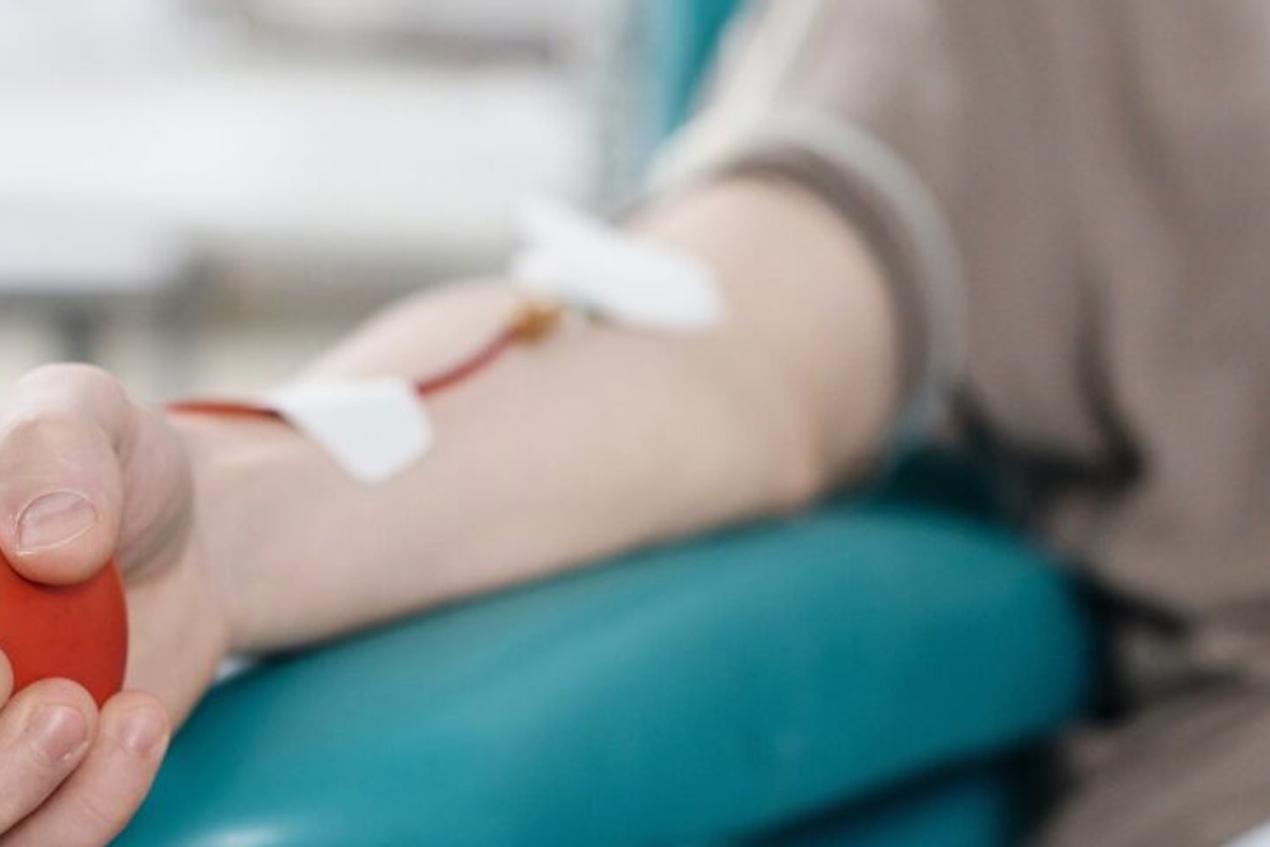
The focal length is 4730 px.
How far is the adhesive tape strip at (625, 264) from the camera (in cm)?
99.3
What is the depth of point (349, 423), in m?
0.900
